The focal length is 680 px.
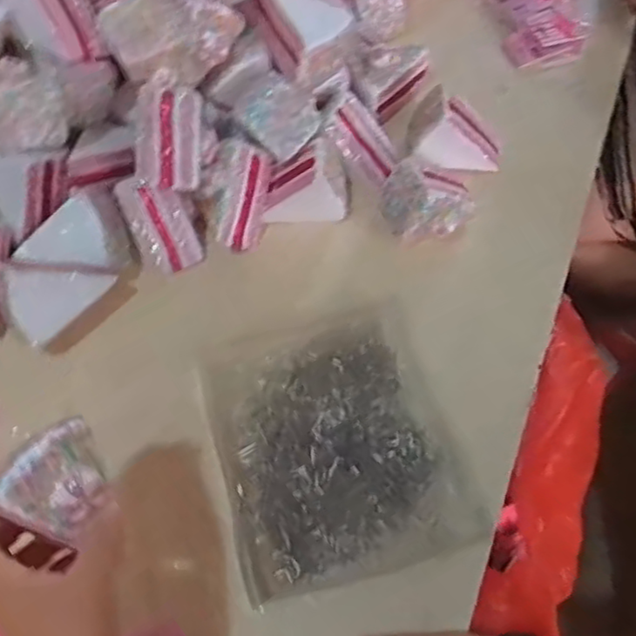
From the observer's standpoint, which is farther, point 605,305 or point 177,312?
point 605,305

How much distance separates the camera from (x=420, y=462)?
538mm

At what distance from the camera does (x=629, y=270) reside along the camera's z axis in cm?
120.8

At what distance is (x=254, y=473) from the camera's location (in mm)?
531

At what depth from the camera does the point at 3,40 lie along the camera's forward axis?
0.576 m

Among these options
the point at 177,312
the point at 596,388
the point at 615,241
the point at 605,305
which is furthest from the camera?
the point at 605,305

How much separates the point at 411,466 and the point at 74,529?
26.3 cm

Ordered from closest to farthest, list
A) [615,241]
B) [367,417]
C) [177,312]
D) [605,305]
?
[367,417]
[177,312]
[615,241]
[605,305]

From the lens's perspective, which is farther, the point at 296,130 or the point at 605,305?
the point at 605,305

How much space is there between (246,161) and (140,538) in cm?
33.3

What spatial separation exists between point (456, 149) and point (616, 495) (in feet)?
3.271

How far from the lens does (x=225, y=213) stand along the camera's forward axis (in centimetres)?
60.5

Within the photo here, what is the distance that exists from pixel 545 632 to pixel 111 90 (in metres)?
0.589

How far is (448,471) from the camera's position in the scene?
539mm

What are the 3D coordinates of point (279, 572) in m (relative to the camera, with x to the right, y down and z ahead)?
(-0.029, 0.189, 0.499)

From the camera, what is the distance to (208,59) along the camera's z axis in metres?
0.598

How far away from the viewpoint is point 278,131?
23.67 inches

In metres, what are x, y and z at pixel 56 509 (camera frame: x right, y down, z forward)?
(-0.144, 0.106, 0.370)

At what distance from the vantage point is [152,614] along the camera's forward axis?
48.3cm

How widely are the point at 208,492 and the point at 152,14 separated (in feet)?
1.299

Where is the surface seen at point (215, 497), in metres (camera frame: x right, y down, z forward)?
(-0.080, 0.140, 0.527)

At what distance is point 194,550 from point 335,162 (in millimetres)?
357

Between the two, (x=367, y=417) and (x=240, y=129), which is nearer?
(x=367, y=417)
